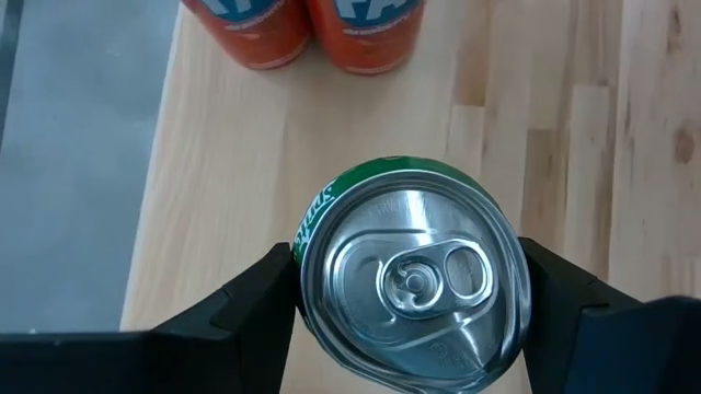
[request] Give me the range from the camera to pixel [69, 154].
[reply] 1269 millimeters
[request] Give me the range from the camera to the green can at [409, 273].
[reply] 80 millimeters
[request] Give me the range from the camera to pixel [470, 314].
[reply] 78 millimeters
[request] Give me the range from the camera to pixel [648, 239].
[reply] 348 millimeters
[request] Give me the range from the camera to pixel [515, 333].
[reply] 69 millimeters
